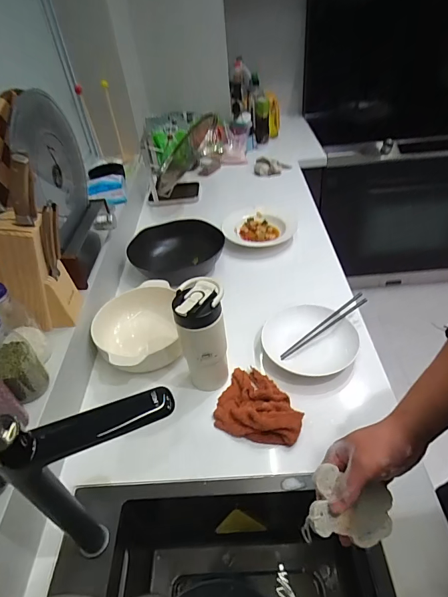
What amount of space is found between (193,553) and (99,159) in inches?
50.25

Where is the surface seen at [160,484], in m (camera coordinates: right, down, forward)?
(-0.103, 0.305, 0.619)

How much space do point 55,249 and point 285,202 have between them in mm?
1024

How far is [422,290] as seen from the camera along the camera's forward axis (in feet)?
6.845

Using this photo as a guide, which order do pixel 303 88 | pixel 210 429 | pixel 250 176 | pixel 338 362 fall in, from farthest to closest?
1. pixel 303 88
2. pixel 250 176
3. pixel 338 362
4. pixel 210 429

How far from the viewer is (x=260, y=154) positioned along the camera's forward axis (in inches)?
67.39

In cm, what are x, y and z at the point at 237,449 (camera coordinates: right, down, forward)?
(2.4, 26.0, 65.0)

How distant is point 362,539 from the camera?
16.33 inches

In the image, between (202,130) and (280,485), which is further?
(202,130)

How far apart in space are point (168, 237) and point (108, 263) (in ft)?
1.056

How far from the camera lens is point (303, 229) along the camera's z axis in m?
1.109

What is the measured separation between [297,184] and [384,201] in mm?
458

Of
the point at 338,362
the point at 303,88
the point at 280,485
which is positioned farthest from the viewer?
the point at 303,88

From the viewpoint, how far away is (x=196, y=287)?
0.649 m

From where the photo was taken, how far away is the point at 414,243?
1.892m

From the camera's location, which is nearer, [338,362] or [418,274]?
[338,362]

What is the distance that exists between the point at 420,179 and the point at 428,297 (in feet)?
2.476

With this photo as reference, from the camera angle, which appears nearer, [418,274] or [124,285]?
[124,285]

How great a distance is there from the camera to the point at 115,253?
4.339 feet

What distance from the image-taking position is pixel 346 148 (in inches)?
62.28

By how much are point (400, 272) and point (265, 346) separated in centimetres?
153.9

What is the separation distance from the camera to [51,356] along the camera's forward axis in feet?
2.257

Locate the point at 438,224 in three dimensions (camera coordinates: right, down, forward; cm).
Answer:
(102.8, -35.5, 181.5)
